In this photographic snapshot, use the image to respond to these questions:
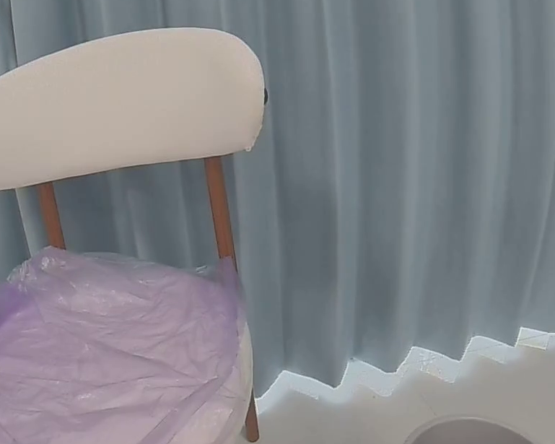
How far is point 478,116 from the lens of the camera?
790 millimetres

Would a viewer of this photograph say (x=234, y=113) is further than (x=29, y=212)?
No

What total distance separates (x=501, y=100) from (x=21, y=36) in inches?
38.99

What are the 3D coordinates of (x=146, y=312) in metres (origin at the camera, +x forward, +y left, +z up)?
(0.403, 0.149, -0.102)

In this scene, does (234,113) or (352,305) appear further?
(352,305)

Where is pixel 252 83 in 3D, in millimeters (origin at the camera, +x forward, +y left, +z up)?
(436, 26, 163)

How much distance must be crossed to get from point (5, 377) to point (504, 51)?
111.6 centimetres

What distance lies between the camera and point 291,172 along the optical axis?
78.3 centimetres

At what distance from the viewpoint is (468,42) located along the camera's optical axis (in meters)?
0.762

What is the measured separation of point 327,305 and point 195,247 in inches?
12.66

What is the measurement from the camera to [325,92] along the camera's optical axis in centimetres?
69.1

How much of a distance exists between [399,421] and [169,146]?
30.00 inches

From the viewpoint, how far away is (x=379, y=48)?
2.396 ft

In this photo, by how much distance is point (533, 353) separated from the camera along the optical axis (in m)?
0.984

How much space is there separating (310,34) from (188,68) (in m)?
0.339

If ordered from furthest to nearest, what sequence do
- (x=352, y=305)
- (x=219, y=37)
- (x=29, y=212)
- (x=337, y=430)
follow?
(x=352, y=305)
(x=337, y=430)
(x=29, y=212)
(x=219, y=37)

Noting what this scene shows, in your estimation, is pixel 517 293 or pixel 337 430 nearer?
pixel 337 430

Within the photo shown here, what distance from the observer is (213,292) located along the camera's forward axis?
1.551ft

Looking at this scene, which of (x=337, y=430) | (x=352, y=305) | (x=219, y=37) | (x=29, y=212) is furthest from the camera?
(x=352, y=305)

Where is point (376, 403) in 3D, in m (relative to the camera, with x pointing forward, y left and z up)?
(0.844, -0.254, -0.436)

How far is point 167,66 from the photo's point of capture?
438 millimetres

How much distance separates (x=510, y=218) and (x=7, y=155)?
110.5 centimetres

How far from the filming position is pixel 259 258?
31.26 inches
